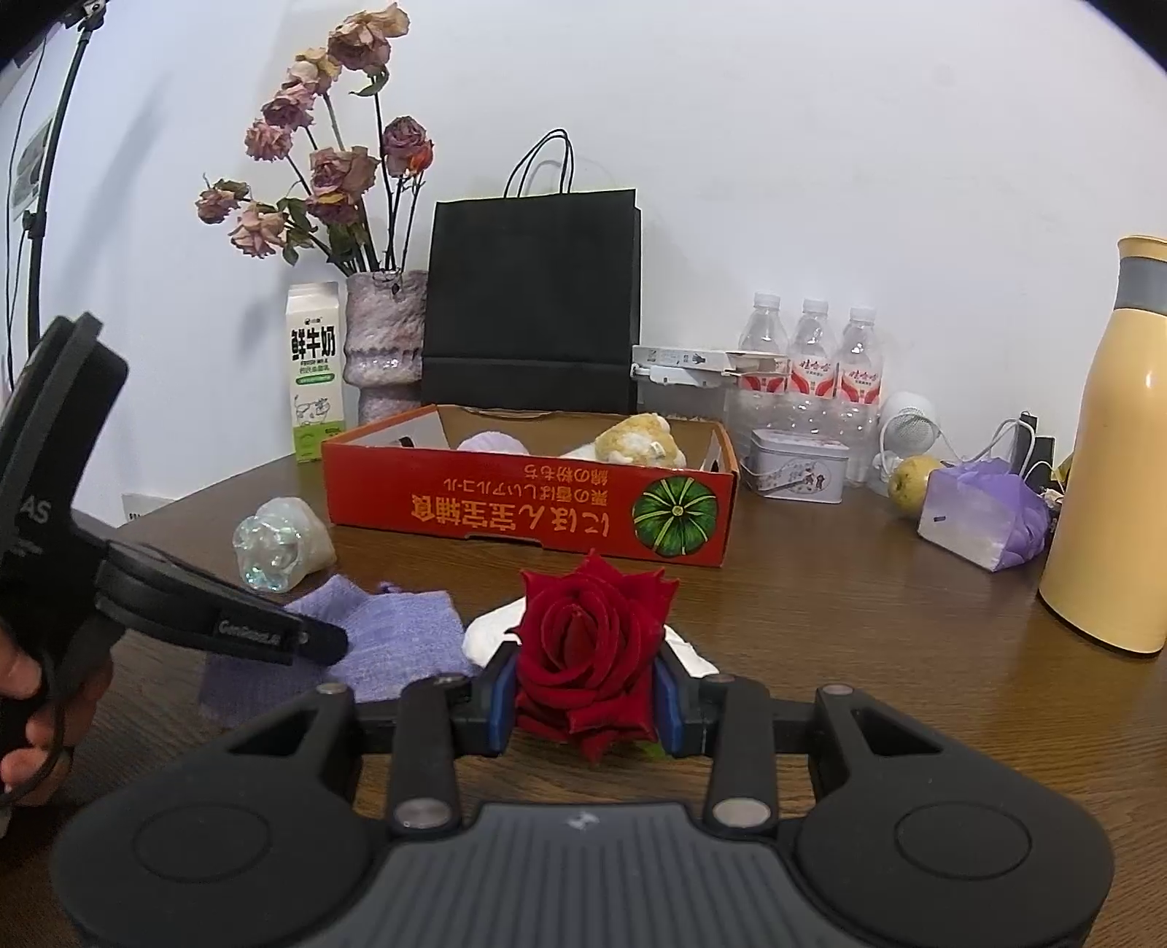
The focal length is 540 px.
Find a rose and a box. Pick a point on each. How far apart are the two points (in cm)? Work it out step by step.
Rose: at (593, 626), depth ≈ 13.0 cm
Box: at (394, 472), depth ≈ 40.1 cm
Offset across the image ≈ 16.2 cm
Depth offset = 40.1 - 13.0 = 27.1 cm
Straight-line distance = √(offset across the image² + depth offset²) = √(16.2² + 27.1²) = 31.6 cm
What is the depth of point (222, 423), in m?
0.861
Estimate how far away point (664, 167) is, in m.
0.586
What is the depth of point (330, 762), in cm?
6.8
